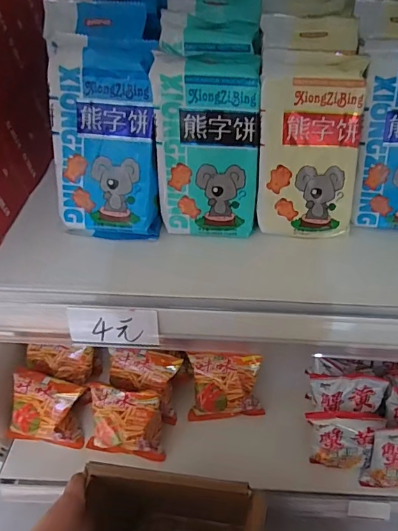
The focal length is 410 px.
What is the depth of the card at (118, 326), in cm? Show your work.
Edge pixels: (68, 326), (158, 327)
Actual size: about 7.8 cm
Size in the image = sqrt((158 - 68)^2 + (327 - 326)^2) = 90 px
Distance from the camera = focal length * actual size / size in the image = 410 * 7.8 / 90 = 35.5 cm
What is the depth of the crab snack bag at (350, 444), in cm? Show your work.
Edge pixels: (306, 420), (385, 421)
Actual size: about 13.3 cm
Size in the image = sqrt((385 - 306)^2 + (421 - 420)^2) = 79 px
Distance from the camera = focal length * actual size / size in the image = 410 * 13.3 / 79 = 69.0 cm
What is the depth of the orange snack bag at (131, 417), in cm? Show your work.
Edge pixels: (149, 391), (149, 460)
Actual size: about 12.1 cm
Size in the image = 460 - 391 = 69 px
Distance from the camera = focal length * actual size / size in the image = 410 * 12.1 / 69 = 71.9 cm
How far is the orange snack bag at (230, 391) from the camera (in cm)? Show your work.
Edge pixels: (188, 413), (264, 413)
Actual size: about 14.2 cm
Size in the image = 264 - 188 = 76 px
Distance from the camera = focal length * actual size / size in the image = 410 * 14.2 / 76 = 76.6 cm
